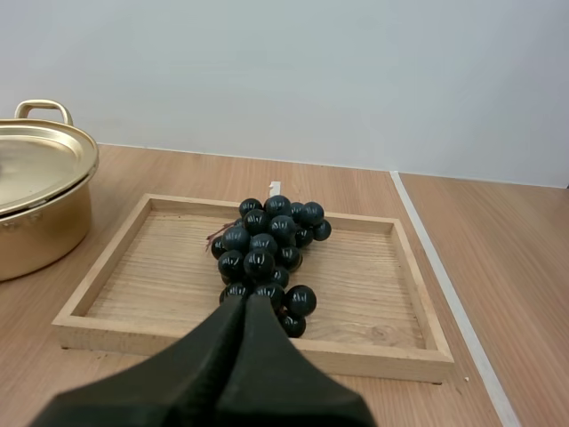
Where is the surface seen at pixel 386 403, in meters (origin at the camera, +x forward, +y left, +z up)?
(0.219, -0.064, -0.120)

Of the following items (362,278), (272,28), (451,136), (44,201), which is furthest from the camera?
(451,136)

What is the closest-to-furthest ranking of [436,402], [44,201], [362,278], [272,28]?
[436,402] → [44,201] → [362,278] → [272,28]

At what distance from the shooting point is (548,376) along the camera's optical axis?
0.808 feet

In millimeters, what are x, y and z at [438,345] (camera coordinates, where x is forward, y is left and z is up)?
(232, -103, -87)

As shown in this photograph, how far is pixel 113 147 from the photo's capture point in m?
0.48

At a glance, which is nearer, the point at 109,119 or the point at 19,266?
the point at 19,266

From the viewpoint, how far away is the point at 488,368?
0.810 ft

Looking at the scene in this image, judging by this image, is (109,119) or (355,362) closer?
(355,362)

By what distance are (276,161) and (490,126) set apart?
28.6 cm

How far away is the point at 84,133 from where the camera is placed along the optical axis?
1.062 ft

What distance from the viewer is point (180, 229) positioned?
12.99 inches

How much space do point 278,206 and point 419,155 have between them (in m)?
0.29

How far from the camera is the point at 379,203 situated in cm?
41.9

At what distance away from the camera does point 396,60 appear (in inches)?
15.91

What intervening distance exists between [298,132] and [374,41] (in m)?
0.14

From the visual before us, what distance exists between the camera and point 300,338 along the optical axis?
245 millimetres

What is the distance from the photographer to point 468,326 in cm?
27.7

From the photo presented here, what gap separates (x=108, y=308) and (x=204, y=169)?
0.24 metres

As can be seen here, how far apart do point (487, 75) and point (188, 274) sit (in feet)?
1.34

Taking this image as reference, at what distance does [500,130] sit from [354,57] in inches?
8.66

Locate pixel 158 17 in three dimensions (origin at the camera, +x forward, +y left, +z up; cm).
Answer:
(38.5, 14.4, 22.5)

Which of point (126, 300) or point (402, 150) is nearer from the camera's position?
point (126, 300)
